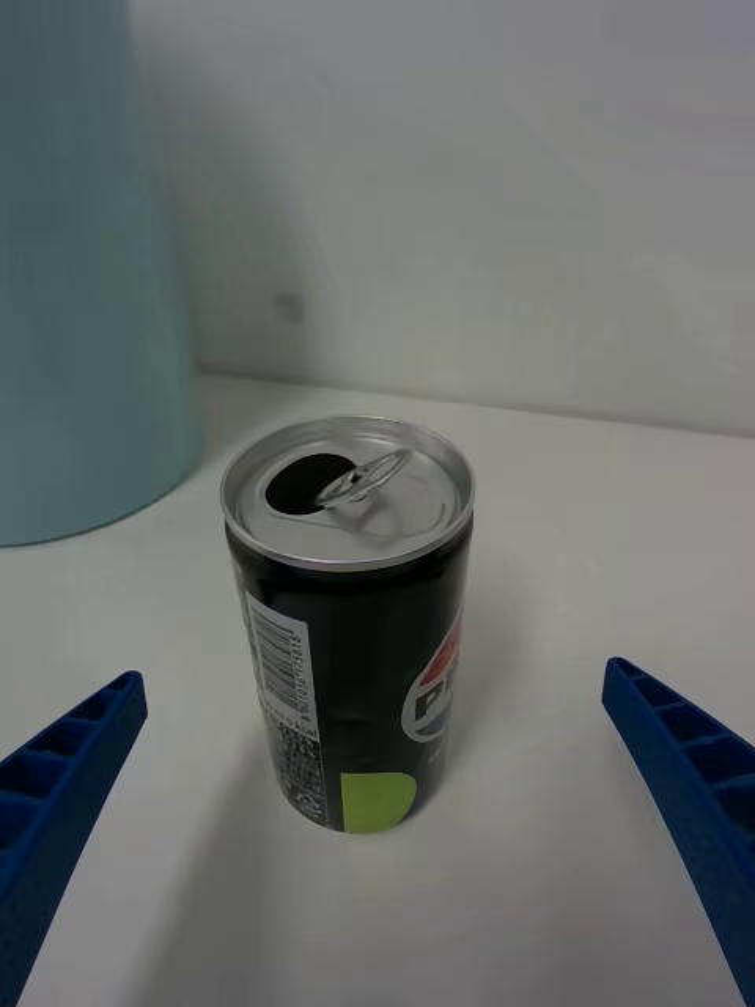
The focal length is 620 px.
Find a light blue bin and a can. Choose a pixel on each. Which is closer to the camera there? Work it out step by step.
Light blue bin: pixel (87, 268), depth ~ 22.7 cm
Can: pixel (349, 620), depth ~ 11.7 cm
Comparison: 11.7 < 22.7
Closer to the camera: can
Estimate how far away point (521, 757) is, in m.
0.188
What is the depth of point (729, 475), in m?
0.311
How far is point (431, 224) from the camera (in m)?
0.323
